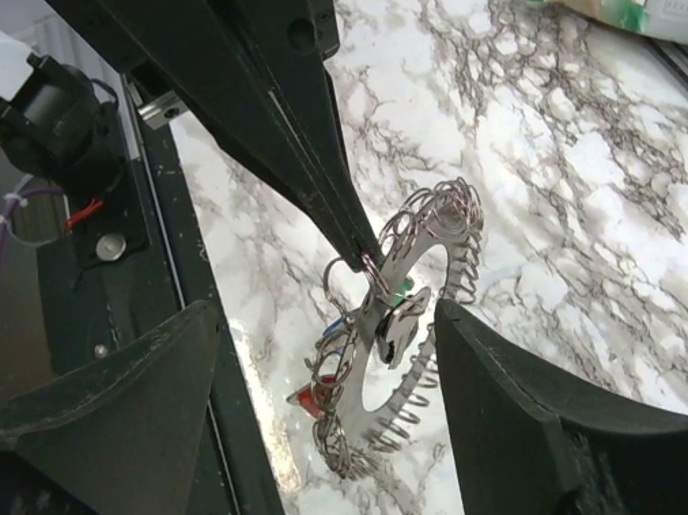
Find the depth of the surface at column 234, row 34.
[1] 0.045 metres
[2] 0.138 metres
[3] 0.065 metres
[4] 0.095 metres

2

Find the depth of the surface at column 443, row 147.
[1] 0.940 metres
[2] 1.742 metres
[3] 0.508 metres

3

Find the depth of the surface at column 536, row 30.
[1] 0.549 metres
[2] 0.308 metres
[3] 0.173 metres
[4] 0.976 metres

1

Find the depth of the surface at column 558, row 503.
[1] 0.063 metres
[2] 0.115 metres
[3] 0.035 metres

1

Find the depth of the surface at column 10, row 86.
[1] 0.408 metres
[2] 0.218 metres
[3] 0.765 metres

1

Find the depth of the surface at column 117, row 211.
[1] 1.255 metres
[2] 0.813 metres
[3] 0.342 metres
[4] 0.527 metres

4

